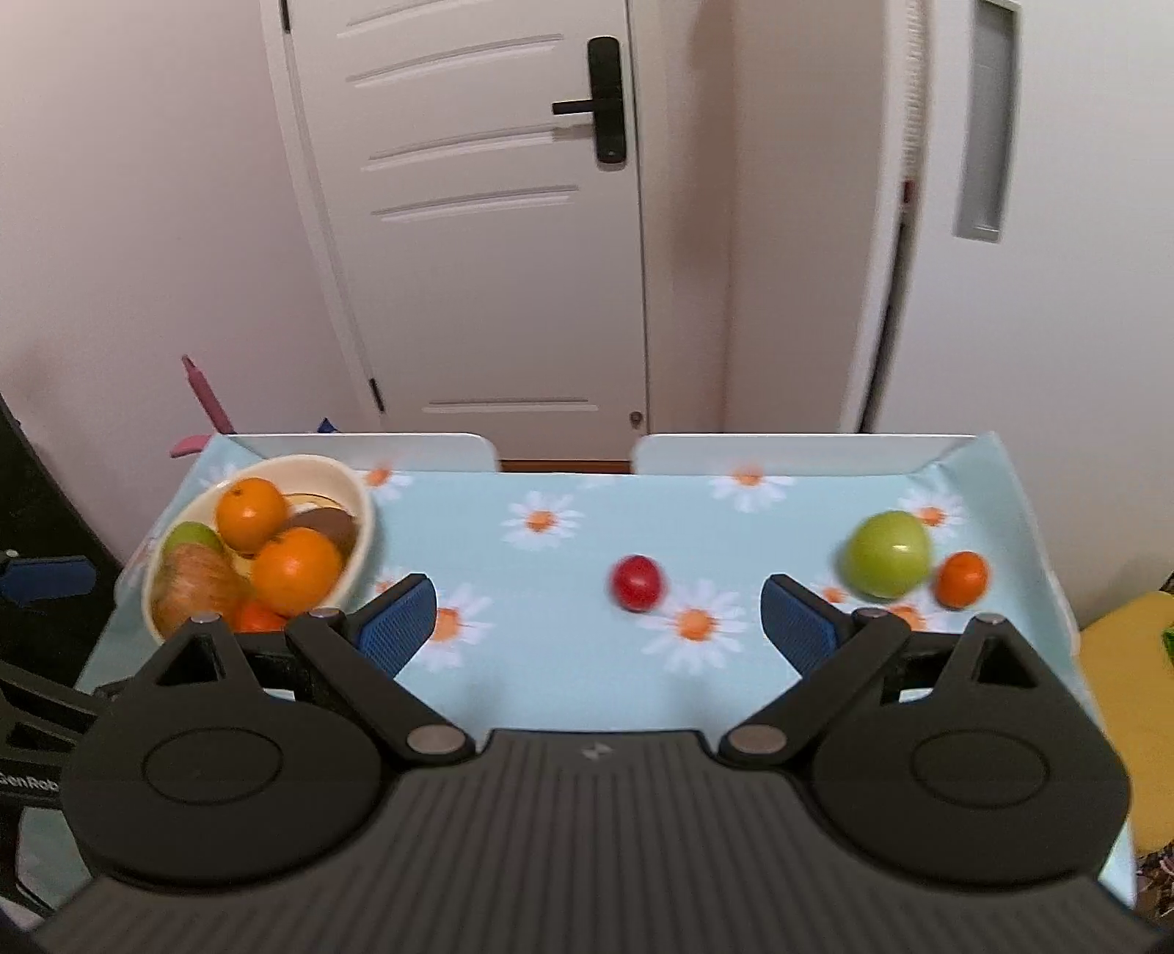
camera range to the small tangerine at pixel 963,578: 10.9 inches.
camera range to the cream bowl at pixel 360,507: 14.4 inches.
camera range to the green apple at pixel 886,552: 11.2 inches.
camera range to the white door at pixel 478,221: 45.8 inches.
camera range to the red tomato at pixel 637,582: 12.3 inches.
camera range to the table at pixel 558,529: 14.9 inches.
